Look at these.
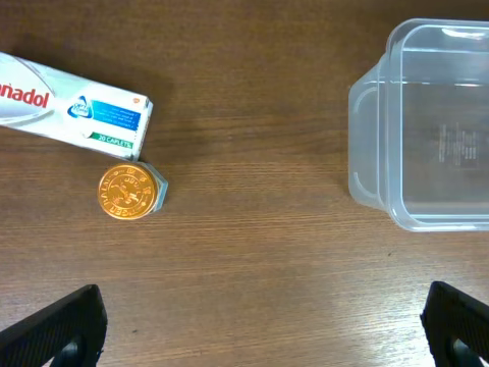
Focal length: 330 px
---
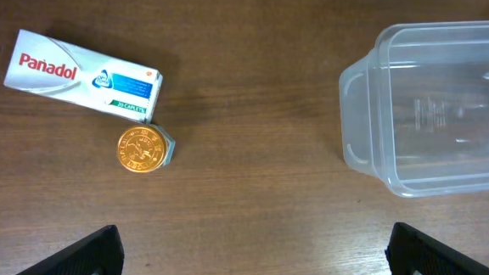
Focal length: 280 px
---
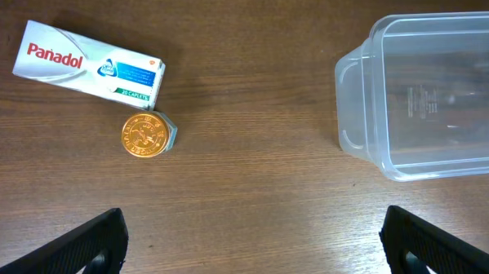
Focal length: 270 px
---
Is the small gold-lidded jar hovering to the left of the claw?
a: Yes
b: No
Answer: a
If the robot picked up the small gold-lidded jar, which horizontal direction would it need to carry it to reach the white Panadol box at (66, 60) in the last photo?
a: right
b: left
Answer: b
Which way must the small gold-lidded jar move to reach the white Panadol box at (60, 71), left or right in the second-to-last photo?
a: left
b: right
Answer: a
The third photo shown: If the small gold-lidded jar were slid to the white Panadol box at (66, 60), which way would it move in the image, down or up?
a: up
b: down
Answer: a
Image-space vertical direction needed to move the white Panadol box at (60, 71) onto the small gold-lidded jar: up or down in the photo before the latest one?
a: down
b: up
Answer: a
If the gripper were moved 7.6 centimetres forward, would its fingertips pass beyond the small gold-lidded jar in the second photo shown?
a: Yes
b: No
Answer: b
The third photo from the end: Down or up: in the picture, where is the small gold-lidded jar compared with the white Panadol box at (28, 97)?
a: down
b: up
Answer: a
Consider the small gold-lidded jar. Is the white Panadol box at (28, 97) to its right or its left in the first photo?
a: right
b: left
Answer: b
